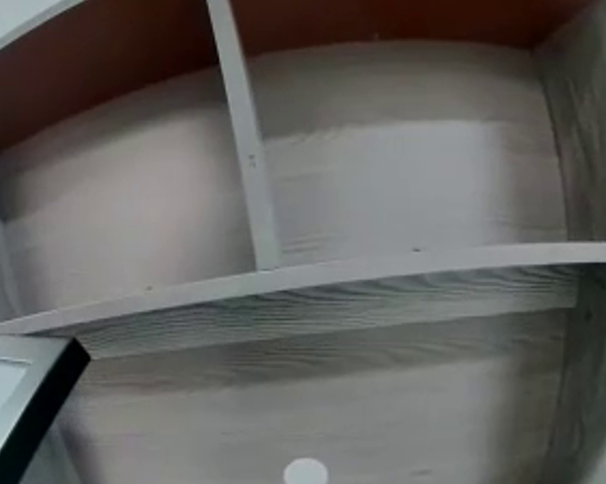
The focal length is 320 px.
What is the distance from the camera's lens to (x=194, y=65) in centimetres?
30.1

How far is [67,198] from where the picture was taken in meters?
0.30

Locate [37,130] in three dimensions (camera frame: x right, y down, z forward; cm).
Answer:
(-27.6, -14.7, 29.9)

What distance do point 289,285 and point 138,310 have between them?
3.37 inches

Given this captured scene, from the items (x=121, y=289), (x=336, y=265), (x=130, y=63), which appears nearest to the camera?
(x=336, y=265)

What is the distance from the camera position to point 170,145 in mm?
307

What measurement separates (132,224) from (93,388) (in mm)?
190

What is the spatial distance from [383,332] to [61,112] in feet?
1.28

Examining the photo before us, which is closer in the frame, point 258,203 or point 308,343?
point 258,203

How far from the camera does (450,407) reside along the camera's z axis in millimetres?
301

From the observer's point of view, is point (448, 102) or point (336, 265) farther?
point (448, 102)

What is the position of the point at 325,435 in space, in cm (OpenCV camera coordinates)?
(3.1, 19.3, 29.5)

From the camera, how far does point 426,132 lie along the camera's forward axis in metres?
0.32

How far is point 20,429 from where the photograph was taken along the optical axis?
70mm

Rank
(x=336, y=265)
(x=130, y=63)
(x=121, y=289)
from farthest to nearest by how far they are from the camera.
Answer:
1. (x=121, y=289)
2. (x=130, y=63)
3. (x=336, y=265)

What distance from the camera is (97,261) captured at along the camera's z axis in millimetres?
297

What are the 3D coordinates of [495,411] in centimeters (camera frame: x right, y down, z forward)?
(21.6, 16.2, 30.3)

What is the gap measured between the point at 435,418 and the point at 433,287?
0.14m

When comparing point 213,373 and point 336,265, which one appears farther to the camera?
point 213,373

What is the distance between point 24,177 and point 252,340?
0.32m

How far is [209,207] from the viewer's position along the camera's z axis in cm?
30.4

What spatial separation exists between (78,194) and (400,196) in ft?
1.04

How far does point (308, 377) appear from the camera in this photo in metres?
0.30
